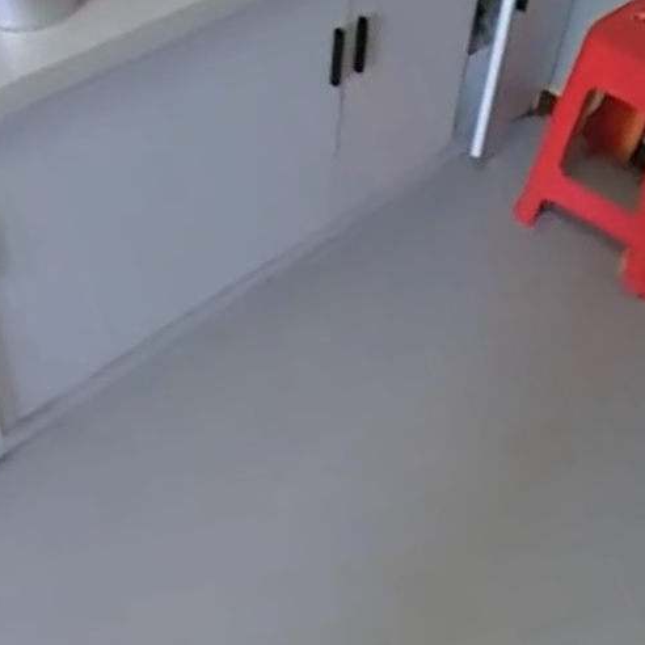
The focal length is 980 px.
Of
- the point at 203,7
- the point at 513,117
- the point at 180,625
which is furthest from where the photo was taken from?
the point at 513,117

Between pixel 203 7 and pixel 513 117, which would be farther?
pixel 513 117

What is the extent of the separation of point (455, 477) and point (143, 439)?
1.832 ft

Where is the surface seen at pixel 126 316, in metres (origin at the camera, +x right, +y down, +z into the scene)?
(-0.350, -0.013, 1.746)

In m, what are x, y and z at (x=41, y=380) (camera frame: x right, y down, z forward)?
(-0.490, 0.099, 1.714)

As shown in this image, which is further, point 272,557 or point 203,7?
point 272,557

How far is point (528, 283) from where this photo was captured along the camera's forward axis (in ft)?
6.993

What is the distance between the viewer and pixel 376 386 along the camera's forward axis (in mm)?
2177

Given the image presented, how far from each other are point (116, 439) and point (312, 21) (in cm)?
82.1

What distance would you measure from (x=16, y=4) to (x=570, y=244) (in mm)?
1326

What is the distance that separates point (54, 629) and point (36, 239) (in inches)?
26.46

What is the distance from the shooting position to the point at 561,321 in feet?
7.038

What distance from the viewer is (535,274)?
2.135 meters

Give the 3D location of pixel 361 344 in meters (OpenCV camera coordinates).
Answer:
(0.083, 0.042, 2.143)

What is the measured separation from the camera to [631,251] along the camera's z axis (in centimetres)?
208.7

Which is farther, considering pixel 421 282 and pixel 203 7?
pixel 421 282

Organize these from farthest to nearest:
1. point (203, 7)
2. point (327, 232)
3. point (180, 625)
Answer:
1. point (327, 232)
2. point (180, 625)
3. point (203, 7)

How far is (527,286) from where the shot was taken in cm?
213.4

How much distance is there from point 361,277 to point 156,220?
61.6 cm

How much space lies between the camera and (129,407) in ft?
5.915

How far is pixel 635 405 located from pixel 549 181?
0.497 metres

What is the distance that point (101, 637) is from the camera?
1.728m

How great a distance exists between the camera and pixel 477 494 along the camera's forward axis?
1764mm
